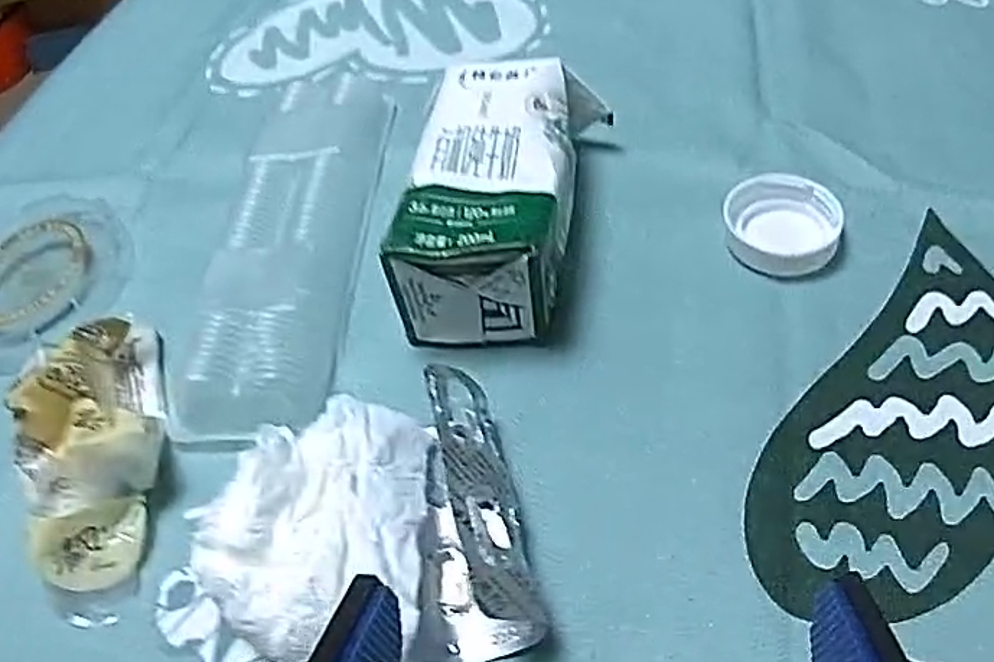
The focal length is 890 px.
Which side edge of the image does the crumpled yellow wrapper fail to be nearer to than the foil blister pack, left or right?
(A) left
(B) right

B

A horizontal scan of the image sees the white cap at x=785, y=222 before the foil blister pack. At which edge, left or right, does the scan finish?
(A) left
(B) right

A

By the rule that equal-sized things look smaller with distance, which of two equal-sized objects at these positions would seem smallest, the white cap at x=785, y=222 or the white tissue wad?
(A) the white tissue wad
(B) the white cap

B

If only the right half of the picture were kept, would the white cap at x=785, y=222 be cropped out?
(A) yes
(B) no

B

If the white cap at x=785, y=222 and the white tissue wad were slid sideways until both sat on one line of sight from the camera, which would block the view of the other, the white cap at x=785, y=222 or the white tissue wad?
(A) the white tissue wad
(B) the white cap

A

